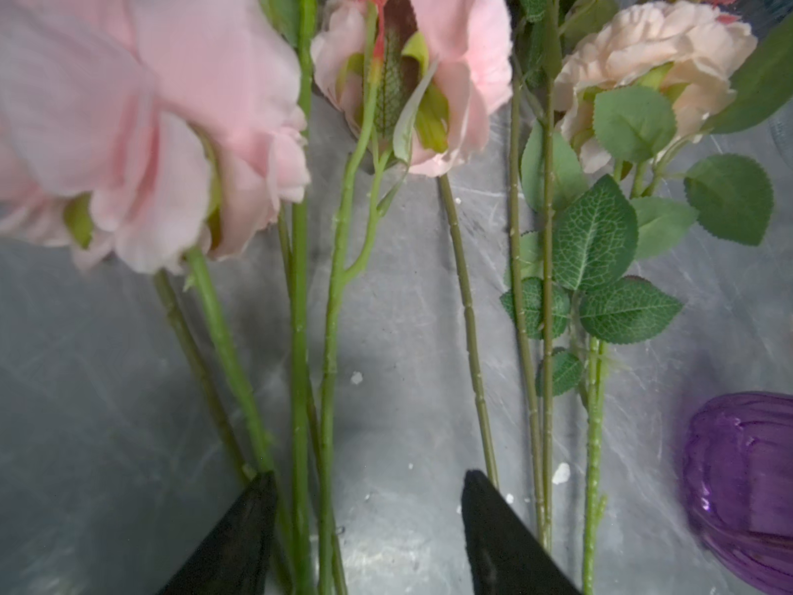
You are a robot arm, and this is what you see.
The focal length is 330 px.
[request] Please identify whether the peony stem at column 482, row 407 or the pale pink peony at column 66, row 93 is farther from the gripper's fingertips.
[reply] The pale pink peony.
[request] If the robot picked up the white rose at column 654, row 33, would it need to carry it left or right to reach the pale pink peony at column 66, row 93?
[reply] Left.
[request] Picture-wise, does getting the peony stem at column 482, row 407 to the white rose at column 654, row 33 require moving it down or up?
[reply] Up.
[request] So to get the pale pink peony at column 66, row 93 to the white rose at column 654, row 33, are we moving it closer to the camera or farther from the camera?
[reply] Farther.
